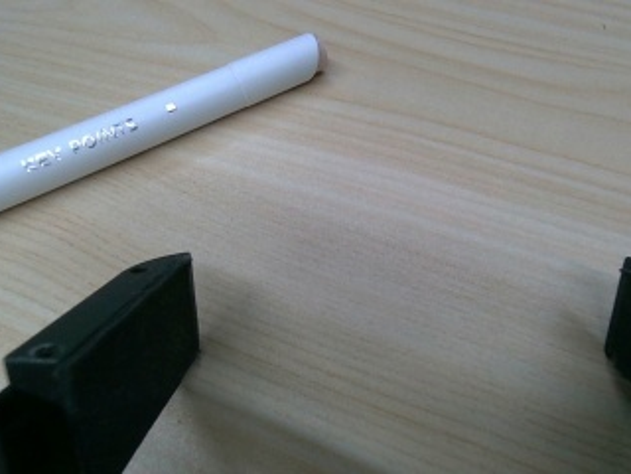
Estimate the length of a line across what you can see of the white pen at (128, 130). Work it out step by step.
Physical span ≈ 1.2 cm
Opposite edges: (119, 109), (137, 152)
Span in pixels = √((137 − 119)² + (152 − 109)²) = 47 px
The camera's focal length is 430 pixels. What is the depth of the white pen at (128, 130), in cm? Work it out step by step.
Distance from the camera = focal length × physical span / span in pixels = 430 × 1.2 / 47 = 11.0 cm
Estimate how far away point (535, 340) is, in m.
0.097
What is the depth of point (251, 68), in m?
0.122
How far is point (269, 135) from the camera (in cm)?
12.6
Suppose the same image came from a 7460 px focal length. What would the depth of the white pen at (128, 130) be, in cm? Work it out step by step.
Distance from the camera = focal length × physical span / span in pixels = 7460 × 1.2 / 47 = 190.5 cm
